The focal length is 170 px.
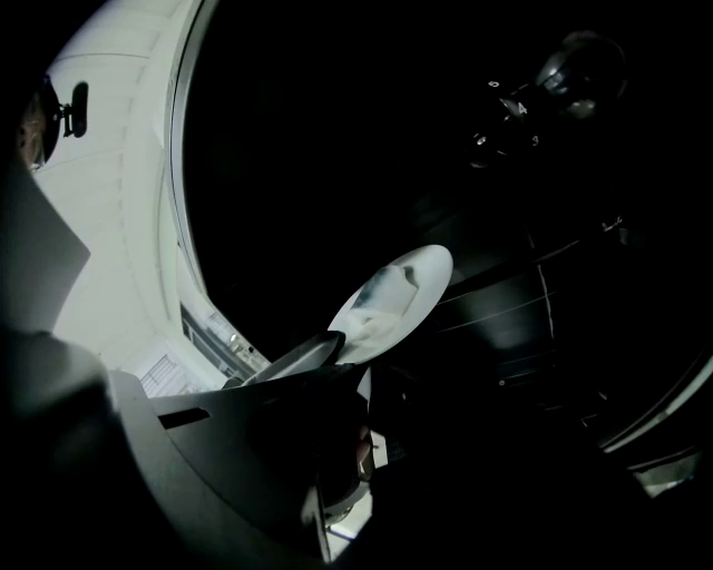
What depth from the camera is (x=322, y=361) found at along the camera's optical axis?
10.7 centimetres

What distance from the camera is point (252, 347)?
17.0 centimetres

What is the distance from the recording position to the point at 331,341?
0.117m

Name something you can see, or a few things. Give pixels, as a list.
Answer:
- wire shelf (502, 316)

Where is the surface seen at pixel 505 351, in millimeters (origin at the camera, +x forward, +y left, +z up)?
(329, -361, -176)

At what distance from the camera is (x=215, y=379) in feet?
7.330

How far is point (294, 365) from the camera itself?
10.5cm

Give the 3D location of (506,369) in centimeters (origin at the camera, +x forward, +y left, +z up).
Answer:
(36.7, -42.1, -25.6)

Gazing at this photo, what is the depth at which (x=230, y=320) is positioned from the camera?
0.527ft

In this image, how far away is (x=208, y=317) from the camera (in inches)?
70.03

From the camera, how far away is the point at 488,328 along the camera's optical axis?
0.310m
